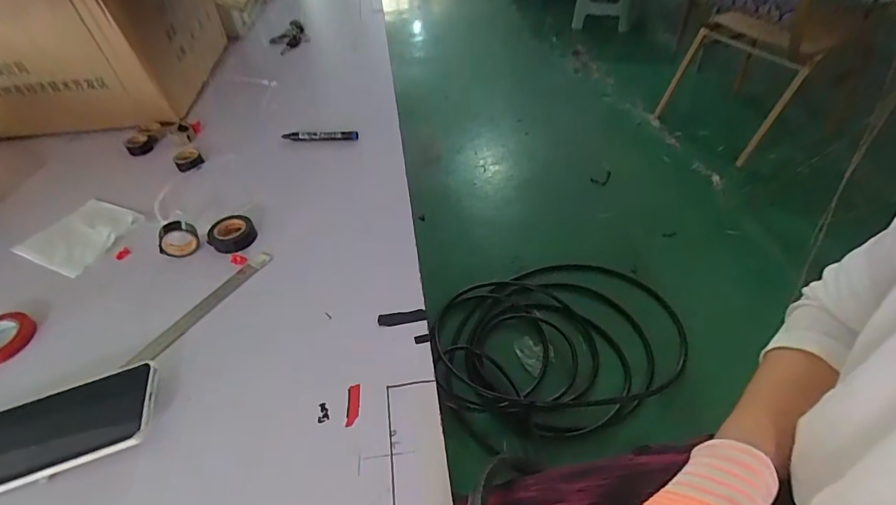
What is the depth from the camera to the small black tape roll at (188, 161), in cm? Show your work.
Opposite edges: (175, 166), (201, 153)
Actual span across the line of sight ≈ 4.3 cm
Apparent span = √((201 - 175)² + (166 - 153)²) = 29 px
Focal length ≈ 440 px
Depth = focal length × actual span / apparent span = 440 × 4.3 / 29 = 65.2 cm
